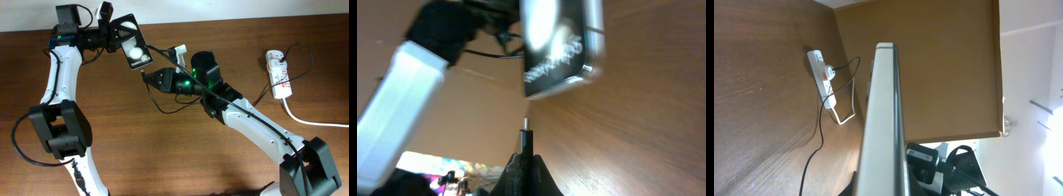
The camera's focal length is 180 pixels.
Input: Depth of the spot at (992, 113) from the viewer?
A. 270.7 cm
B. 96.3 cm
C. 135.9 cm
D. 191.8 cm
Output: B
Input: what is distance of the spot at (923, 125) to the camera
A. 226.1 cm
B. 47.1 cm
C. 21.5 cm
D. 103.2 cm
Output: D
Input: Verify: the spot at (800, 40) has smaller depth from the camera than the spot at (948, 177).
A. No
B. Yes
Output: A
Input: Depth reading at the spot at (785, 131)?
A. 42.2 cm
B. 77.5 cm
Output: A
